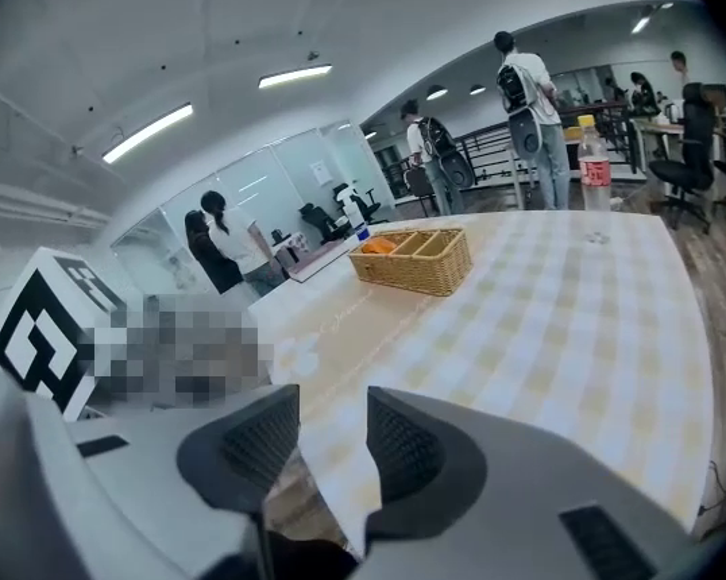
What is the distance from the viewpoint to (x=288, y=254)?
3108mm

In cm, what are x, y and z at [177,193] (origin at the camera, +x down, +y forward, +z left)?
(-157.1, 229.5, 291.2)

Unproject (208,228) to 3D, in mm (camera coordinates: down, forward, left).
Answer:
(-588, 1557, 1439)

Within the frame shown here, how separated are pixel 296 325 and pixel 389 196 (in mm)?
4794

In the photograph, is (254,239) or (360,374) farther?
(254,239)

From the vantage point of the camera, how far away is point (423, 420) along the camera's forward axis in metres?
0.072

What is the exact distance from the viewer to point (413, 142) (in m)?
2.217

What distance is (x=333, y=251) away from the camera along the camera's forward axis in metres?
0.884

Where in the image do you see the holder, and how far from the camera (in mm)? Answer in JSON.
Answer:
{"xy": [417, 262], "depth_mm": 394}

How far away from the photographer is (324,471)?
0.667 ft

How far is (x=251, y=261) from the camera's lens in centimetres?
154.5

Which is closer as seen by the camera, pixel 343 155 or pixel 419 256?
pixel 419 256

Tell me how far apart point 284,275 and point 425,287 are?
1.661 meters

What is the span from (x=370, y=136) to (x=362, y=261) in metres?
5.128

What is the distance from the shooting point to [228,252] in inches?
58.12

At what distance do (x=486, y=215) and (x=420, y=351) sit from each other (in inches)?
21.88

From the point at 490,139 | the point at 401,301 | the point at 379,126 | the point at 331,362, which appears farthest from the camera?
the point at 379,126

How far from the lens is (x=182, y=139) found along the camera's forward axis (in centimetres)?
210.1
